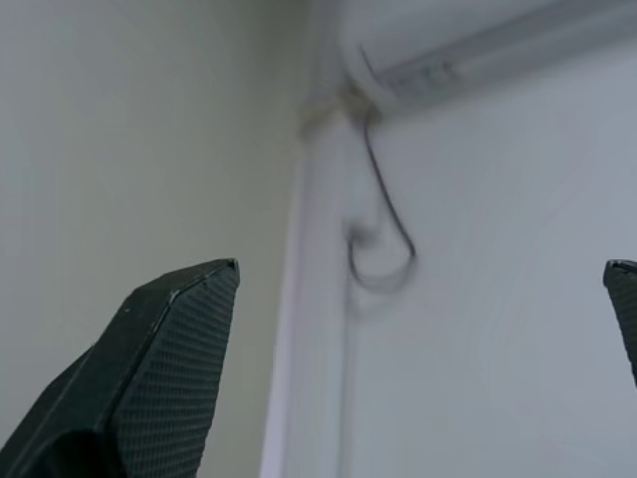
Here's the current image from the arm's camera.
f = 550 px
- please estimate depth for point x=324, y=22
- 80.4 cm
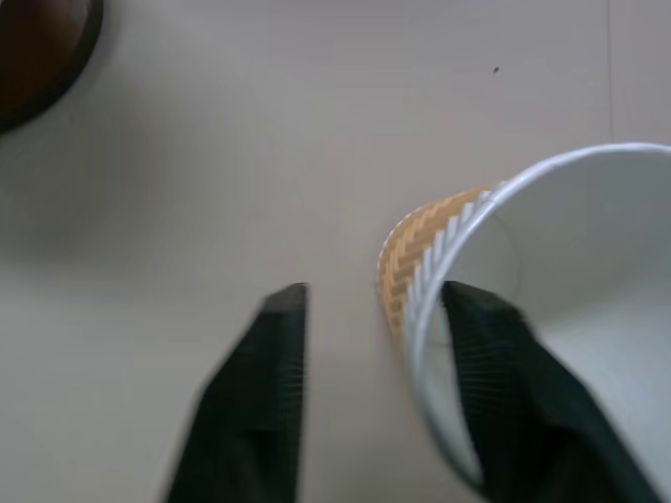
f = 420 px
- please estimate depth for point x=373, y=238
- 16.1 cm
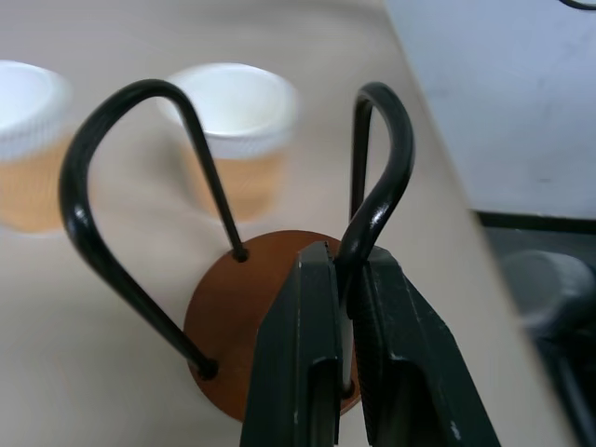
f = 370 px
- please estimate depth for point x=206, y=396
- 18.0 cm
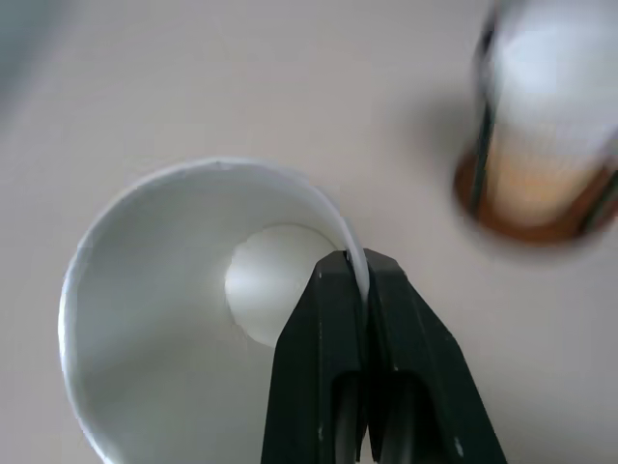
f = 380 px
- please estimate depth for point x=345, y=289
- 7.2 cm
